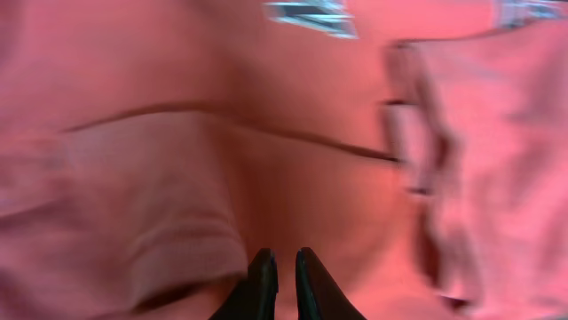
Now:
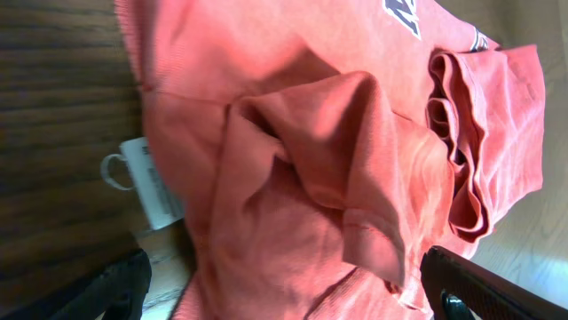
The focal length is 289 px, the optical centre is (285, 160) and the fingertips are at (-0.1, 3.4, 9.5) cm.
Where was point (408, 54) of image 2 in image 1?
[327, 60]
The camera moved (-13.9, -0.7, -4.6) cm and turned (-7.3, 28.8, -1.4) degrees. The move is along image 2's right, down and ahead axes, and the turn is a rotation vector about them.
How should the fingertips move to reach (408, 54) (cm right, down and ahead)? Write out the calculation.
Match in image 1: (327, 60)
Lens distortion: small
Corrected for the turn = (327, 60) rotated by (7.3, -28.8, 1.4) degrees = (178, 8)
Parallax in x = 178 - 408 = -230 px
Pixels from centre = 178 - 285 = -107 px
Depth = (focal length * move right - pixels from centre * move ahead) / parallax = (289 * (-13.9) - (-107) * (-4.6)) / (-230) = (-4017.1 - 492.2) / (-230) = -4509.3 / (-230) = 19.6 cm
Right of the camera = (x - centre x) * depth / focal length = (408 - 285) * 19.6 / 289 = 8.3 cm
Down from the camera = (y - centre y) * depth / focal length = (54 - 160) * 19.6 / 289 = -7.2 cm
From the fingertips = (right, down, depth) - fingertips = (8.3, -7.2, 19.6) - (-0.1, 3.4, 9.5) = (8.4, -10.6, 10.1) cm
Would the fingertips close on that exact spot? no
